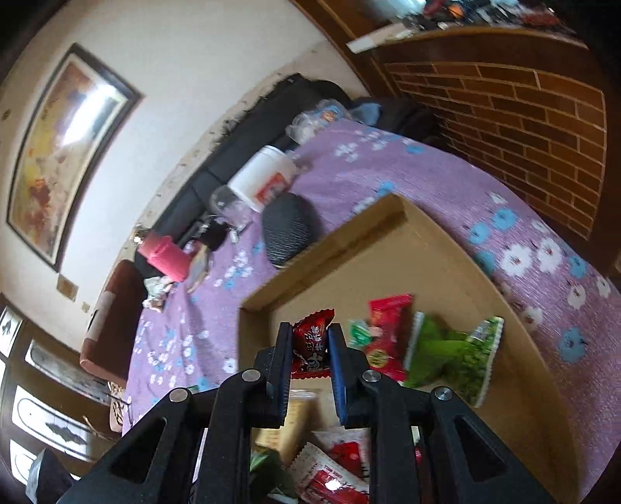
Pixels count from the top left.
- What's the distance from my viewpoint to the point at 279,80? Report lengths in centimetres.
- Somewhere near 115.2 cm.
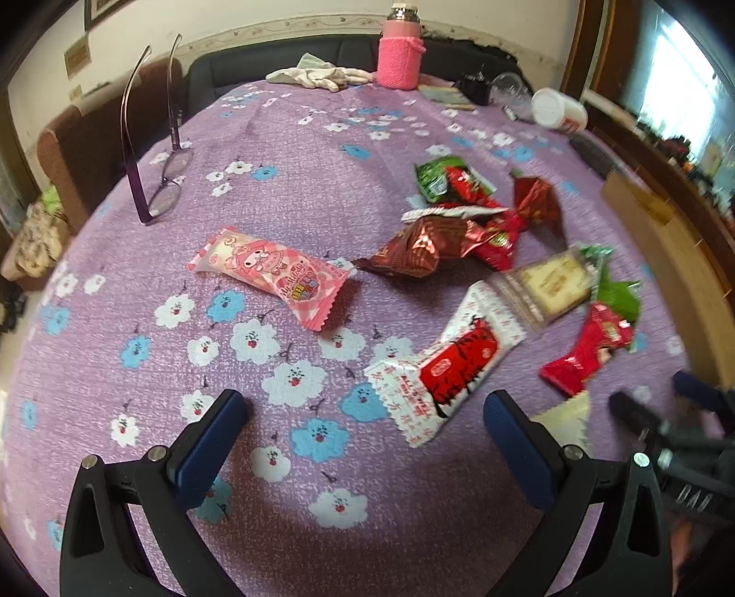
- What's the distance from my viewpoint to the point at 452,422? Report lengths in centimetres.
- Somewhere near 11.2 cm.
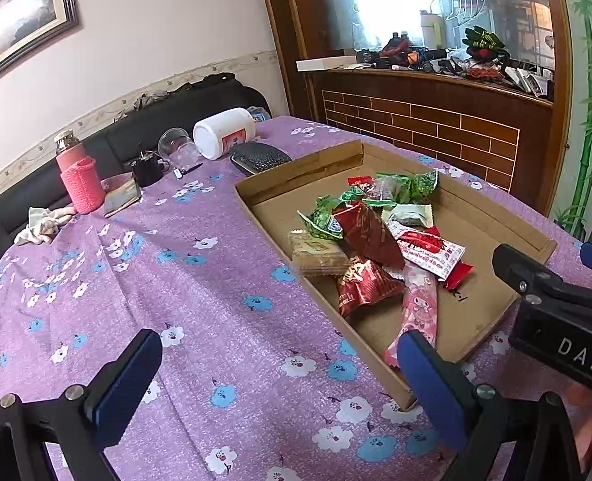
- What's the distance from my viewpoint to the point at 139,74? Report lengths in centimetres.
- Somewhere near 123.8 cm.
